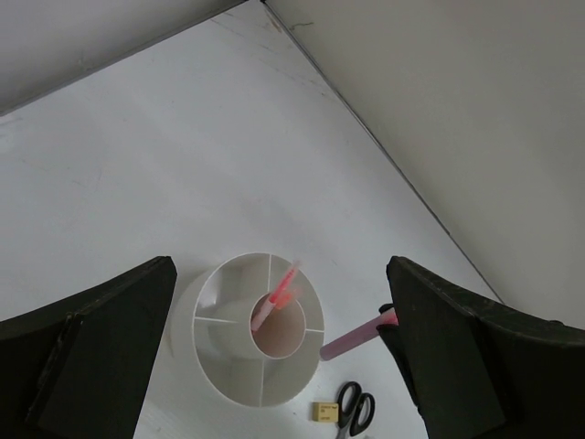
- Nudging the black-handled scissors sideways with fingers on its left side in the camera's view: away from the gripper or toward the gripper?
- away from the gripper
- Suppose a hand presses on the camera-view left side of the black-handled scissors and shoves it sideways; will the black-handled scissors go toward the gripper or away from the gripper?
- away from the gripper
